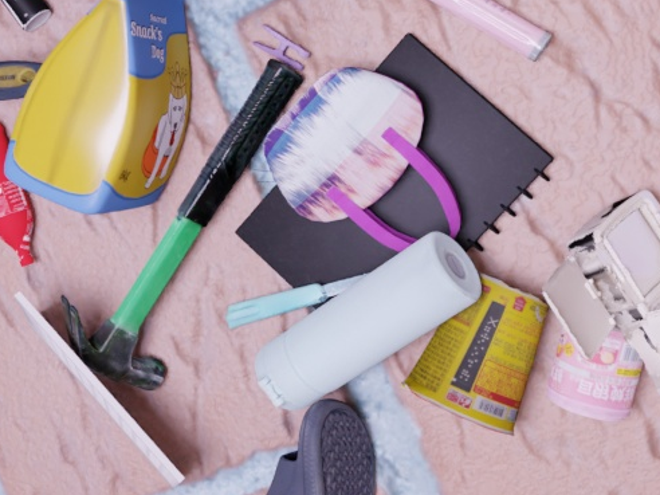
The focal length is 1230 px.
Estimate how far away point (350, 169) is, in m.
0.988
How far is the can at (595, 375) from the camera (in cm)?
98.9
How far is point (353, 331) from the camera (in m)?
0.984
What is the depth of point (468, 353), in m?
0.959
